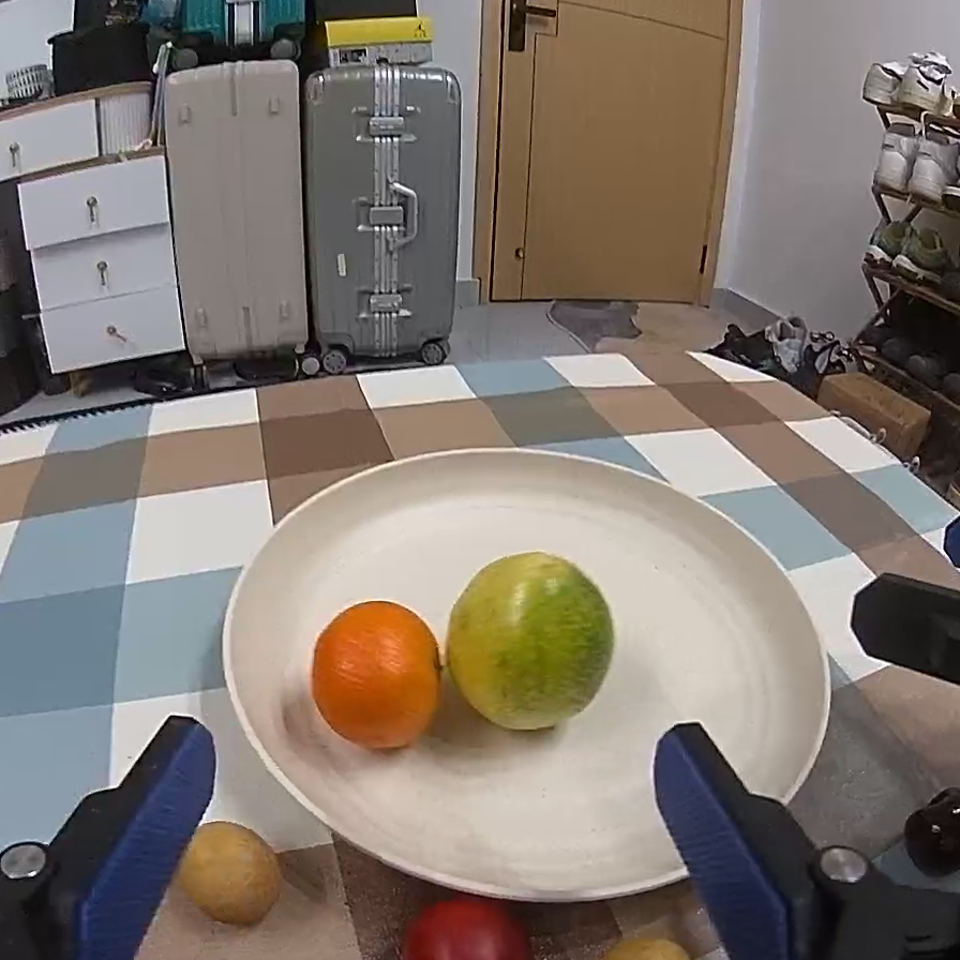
If a reach ended at the orange at (x=376, y=653) instead of the speckled green fruit at (x=531, y=624), which way must the arm go to fix it, right or left?
right
If you edit the photo so the dark cherry at (x=942, y=837) and the speckled green fruit at (x=531, y=624) trade places, would the speckled green fruit at (x=531, y=624) then be on the left or right of the dark cherry at (x=942, y=837)?
right
If you scanned the image starting at its right edge, which would you reach last, the orange at (x=376, y=653) or the dark cherry at (x=942, y=837)?
the orange
